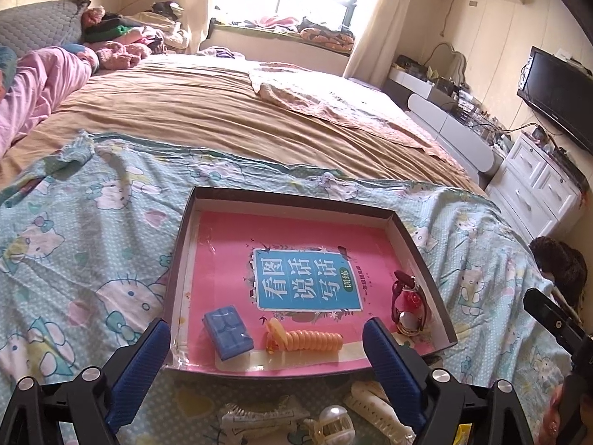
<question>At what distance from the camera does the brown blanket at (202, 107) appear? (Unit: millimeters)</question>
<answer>about 599 mm</answer>
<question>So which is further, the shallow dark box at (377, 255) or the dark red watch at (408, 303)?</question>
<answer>the shallow dark box</answer>
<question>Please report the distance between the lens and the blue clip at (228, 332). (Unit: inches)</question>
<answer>about 8.2 in</answer>
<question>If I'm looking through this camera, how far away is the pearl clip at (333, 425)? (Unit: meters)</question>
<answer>about 0.160 m</answer>
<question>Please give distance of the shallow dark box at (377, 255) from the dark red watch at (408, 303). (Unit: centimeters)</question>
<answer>about 8.6 cm</answer>
